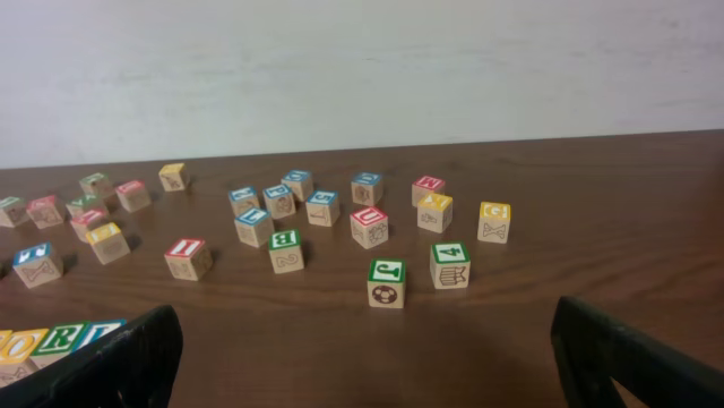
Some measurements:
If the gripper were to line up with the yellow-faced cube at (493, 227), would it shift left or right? right
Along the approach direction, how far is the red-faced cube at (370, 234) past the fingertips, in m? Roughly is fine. 0.27 m ahead.
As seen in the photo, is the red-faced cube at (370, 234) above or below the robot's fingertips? In the photo, the red-faced cube at (370, 234) is above the robot's fingertips.
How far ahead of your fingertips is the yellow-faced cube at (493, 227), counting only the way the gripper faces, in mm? 263 mm ahead.
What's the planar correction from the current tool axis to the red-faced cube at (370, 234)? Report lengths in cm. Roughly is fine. In the gripper's own frame, pointing the fingers straight at the red-faced cube at (370, 234) calls for a shift of 1 cm to the right and 12 cm down.
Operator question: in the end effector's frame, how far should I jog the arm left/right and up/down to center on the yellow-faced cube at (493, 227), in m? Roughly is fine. It's 0.14 m to the right and 0.11 m down in the gripper's frame.
